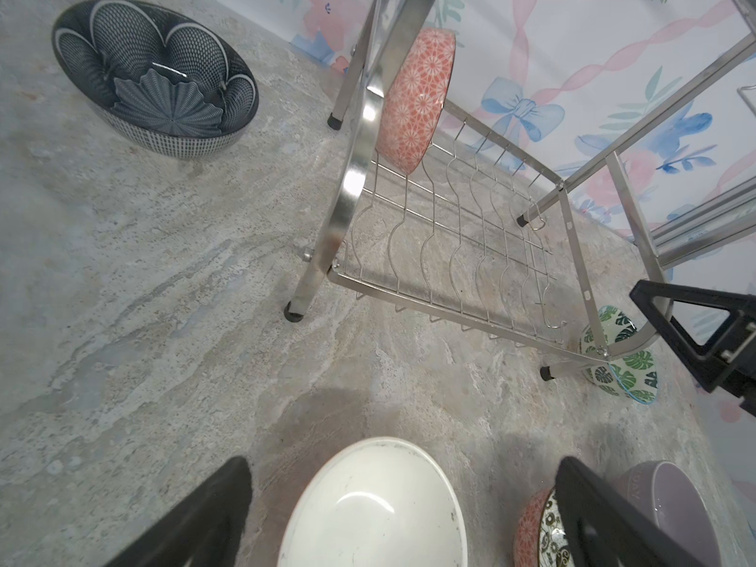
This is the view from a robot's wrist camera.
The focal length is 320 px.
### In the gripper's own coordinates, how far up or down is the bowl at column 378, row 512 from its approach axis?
down by 153 mm

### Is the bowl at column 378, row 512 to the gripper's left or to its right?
left

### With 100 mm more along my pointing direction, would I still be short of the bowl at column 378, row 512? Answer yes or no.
no

